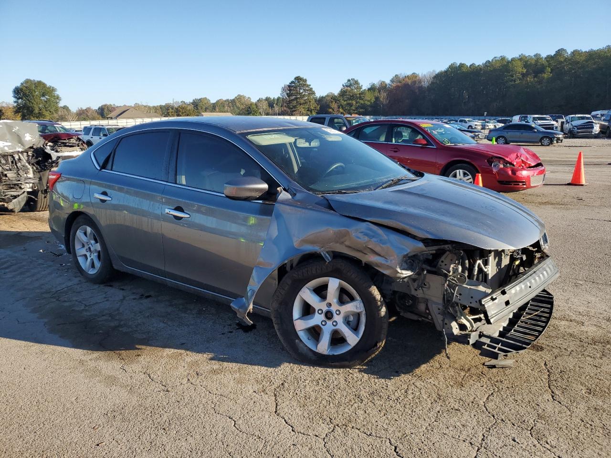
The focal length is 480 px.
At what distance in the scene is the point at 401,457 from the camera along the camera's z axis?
2547mm

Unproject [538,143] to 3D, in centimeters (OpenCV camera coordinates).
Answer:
(1516, -557, 3142)

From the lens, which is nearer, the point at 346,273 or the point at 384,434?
the point at 384,434

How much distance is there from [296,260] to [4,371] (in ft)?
7.59

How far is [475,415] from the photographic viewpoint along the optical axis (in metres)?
2.88

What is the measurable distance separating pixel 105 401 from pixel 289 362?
4.17 feet

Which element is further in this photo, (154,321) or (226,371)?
(154,321)

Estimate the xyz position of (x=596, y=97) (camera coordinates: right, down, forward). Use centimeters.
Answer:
(4658, -2106, 7738)

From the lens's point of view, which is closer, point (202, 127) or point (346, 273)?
point (346, 273)

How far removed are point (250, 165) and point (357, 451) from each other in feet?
7.50

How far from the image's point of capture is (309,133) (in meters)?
4.54

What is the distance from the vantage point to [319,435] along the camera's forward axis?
9.06 feet

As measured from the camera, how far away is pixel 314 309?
3.54m

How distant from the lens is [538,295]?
13.0 feet

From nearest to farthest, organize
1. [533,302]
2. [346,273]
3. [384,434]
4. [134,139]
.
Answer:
[384,434] → [346,273] → [533,302] → [134,139]

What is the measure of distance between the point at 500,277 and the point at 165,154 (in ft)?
10.2

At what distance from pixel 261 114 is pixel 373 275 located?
78.9 metres

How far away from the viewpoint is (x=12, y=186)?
949cm

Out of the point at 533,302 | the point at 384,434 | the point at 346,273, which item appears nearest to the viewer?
the point at 384,434

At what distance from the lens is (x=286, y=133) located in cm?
436

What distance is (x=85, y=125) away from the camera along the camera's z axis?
54.1 m

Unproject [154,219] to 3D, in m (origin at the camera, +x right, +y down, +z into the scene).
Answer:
(-1.37, -0.09, 4.39)

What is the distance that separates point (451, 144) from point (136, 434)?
9.10 m
